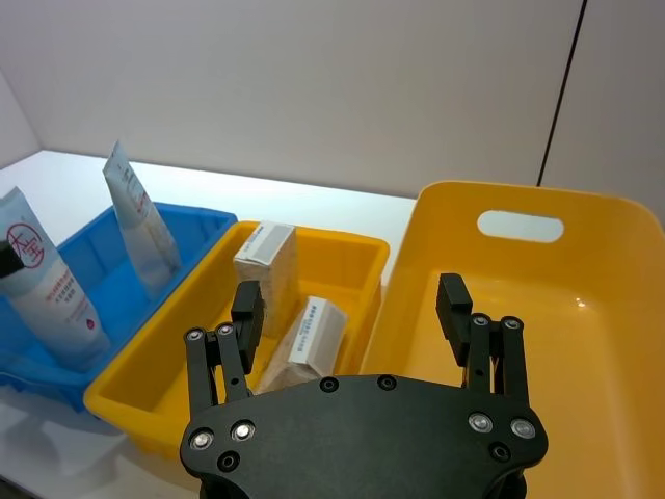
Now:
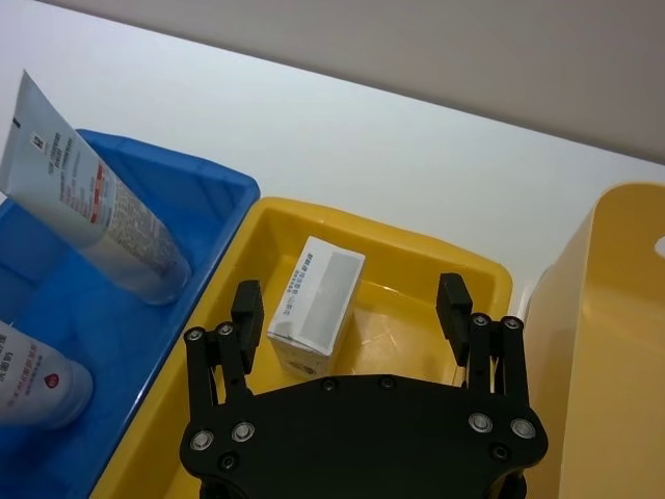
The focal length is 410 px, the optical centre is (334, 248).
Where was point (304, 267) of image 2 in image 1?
[258, 232]
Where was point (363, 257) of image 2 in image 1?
[293, 227]
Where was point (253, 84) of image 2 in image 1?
[237, 188]
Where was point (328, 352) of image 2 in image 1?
[268, 263]
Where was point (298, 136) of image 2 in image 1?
[266, 212]
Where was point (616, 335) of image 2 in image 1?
[471, 301]
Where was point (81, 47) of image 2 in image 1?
hidden
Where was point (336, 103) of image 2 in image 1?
[292, 195]
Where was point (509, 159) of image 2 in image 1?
[405, 218]
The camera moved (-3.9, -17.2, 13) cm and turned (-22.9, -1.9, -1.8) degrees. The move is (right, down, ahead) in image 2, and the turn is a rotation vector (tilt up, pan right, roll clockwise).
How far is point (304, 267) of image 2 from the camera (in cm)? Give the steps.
Same point in image 1: (258, 232)
Lens distortion: small
Corrected for the turn = (258, 232) rotated by (22.9, 1.9, 1.8) degrees = (268, 54)
Parallax in y = 54 - 267 = -213 px
Pixels from centre = 54 - 248 = -194 px
Depth = (focal length * move down - pixels from centre * move ahead) / parallax = (410 * (-17.2) - (-194) * 13) / (-213) = (-7052 - (-2522)) / (-213) = -4530 / (-213) = 21.3 cm
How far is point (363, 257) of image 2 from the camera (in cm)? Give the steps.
Same point in image 1: (293, 227)
Lens distortion: small
Corrected for the turn = (293, 227) rotated by (22.9, 1.9, 1.8) degrees = (307, 49)
Parallax in y = 49 - 257 = -208 px
Pixels from centre = 49 - 248 = -199 px
Depth = (focal length * move down - pixels from centre * move ahead) / parallax = (410 * (-17.2) - (-199) * 13) / (-208) = (-7052 - (-2587)) / (-208) = -4465 / (-208) = 21.5 cm
